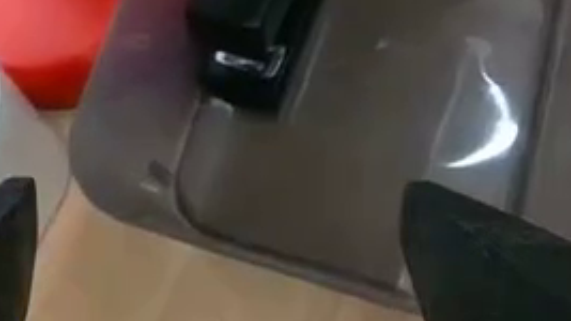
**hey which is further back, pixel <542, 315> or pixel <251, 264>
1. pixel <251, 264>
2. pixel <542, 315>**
1.

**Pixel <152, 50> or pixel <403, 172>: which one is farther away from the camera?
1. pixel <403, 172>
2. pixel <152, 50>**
1.

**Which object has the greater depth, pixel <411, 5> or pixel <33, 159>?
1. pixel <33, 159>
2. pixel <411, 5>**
2.

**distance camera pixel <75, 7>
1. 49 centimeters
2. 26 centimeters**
2.

